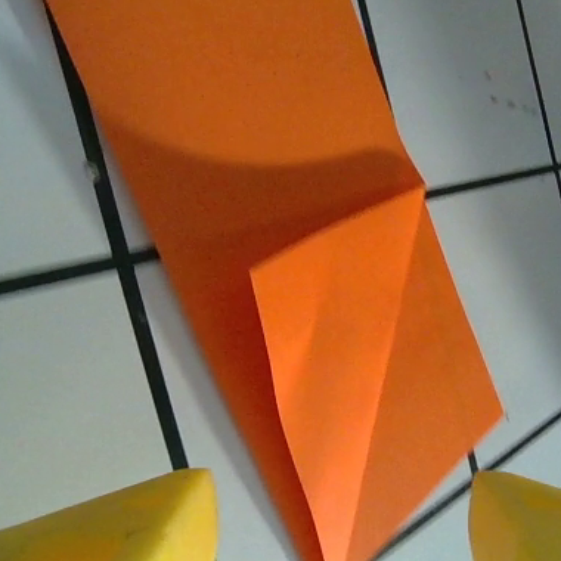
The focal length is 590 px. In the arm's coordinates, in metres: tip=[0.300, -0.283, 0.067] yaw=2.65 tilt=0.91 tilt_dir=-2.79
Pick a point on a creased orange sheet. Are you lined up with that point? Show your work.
Creased orange sheet: at (219, 47)
Where the gripper would land, going straight down: (180, 463)
Gap right in the picture ≈ 0.003 m
Gap up in the picture ≈ 0.106 m
Picture right, in the arm's axes = (cos(yaw), sin(yaw)) = (cos(2.65), sin(2.65)) = (-0.882, 0.472)
Picture up, in the arm's axes = (-sin(yaw), cos(yaw)) = (-0.472, -0.882)
Move = gap right * picture right + gap up * picture up = 0.003 * (-0.882, 0.472) + 0.106 * (-0.472, -0.882) = (-0.053, -0.092) m
New position = tip + move = (0.300, -0.283) + (-0.053, -0.092) = (0.247, -0.375) m
Distance to move = sqrt((-0.053)^2 + (-0.092)^2) = 0.106 m
Lined up (within 0.02 m)? 0.106 >= 0.02, so no
